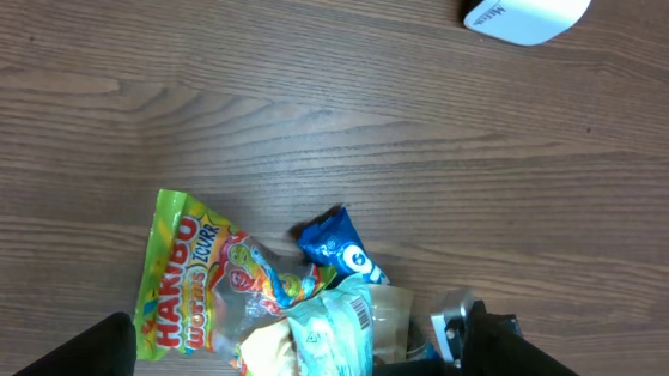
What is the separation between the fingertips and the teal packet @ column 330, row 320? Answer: About 0.210 m
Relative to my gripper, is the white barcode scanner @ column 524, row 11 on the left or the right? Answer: Right
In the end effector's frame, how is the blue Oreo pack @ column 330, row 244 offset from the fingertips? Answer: 0.032 m right, 0.114 m down, 0.217 m forward
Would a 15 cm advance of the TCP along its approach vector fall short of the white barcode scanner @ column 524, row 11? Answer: Yes
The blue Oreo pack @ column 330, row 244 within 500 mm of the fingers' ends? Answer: Yes
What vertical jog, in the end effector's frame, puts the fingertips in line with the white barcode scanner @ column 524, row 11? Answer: 0.071 m up
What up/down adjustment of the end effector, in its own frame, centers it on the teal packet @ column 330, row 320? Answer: 0.141 m down
